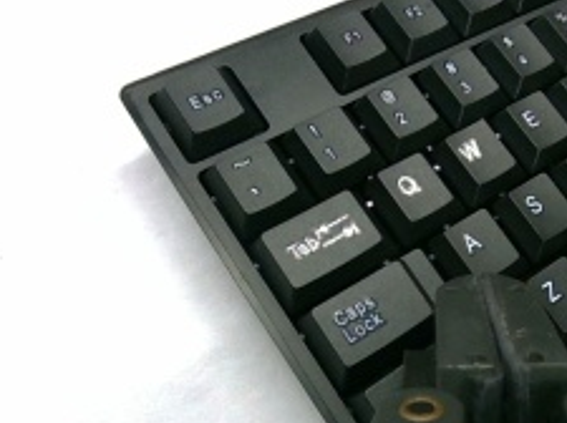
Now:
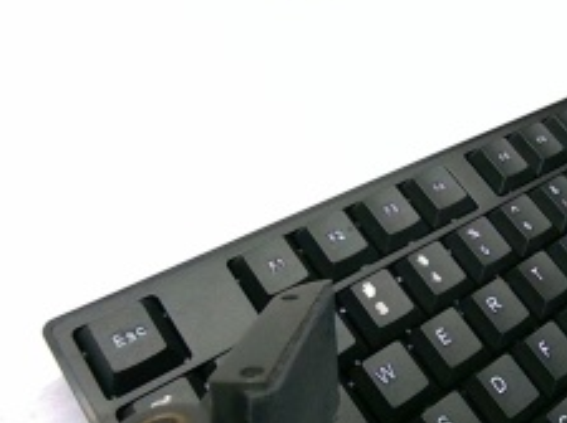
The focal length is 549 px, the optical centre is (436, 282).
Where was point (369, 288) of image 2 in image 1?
[452, 68]
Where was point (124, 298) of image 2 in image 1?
[199, 66]
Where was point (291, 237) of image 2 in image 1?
[366, 12]
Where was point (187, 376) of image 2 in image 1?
[269, 144]
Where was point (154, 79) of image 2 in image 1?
out of view
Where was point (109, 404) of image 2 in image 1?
[191, 167]
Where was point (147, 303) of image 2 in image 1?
[222, 72]
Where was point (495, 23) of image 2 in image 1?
out of view
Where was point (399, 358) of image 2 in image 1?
[484, 137]
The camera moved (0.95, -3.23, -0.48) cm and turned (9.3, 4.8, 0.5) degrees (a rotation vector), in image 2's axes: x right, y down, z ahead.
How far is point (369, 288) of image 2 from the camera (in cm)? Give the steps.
Same point in image 1: (452, 68)
Lens distortion: small
With the camera's turn undone = (452, 68) rotated by (-9.3, -4.8, -0.5) degrees = (405, 165)
Disparity in y = 165 − 288 = -123 px
Pixels from centre = 165 − 282 = -117 px
Depth = (focal length × move down − pixels from centre × move ahead) ÷ disparity = (549 × (-3.23) − (-117) × (-0.48)) ÷ (-123) = (-1773.27 − 56.16) ÷ (-123) = -1829.43 ÷ (-123) = 14.9 cm
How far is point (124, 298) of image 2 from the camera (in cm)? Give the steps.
Same point in image 1: (199, 66)
Lens distortion: small
With the camera's turn undone = (199, 66) rotated by (-9.3, -4.8, -0.5) degrees = (154, 159)
Disparity in y = 159 − 298 = -139 px
Pixels from centre = 159 − 282 = -123 px
Depth = (focal length × move down − pixels from centre × move ahead) ÷ disparity = (549 × (-3.23) − (-123) × (-0.48)) ÷ (-139) = (-1773.27 − 59.04) ÷ (-139) = -1832.31 ÷ (-139) = 13.2 cm
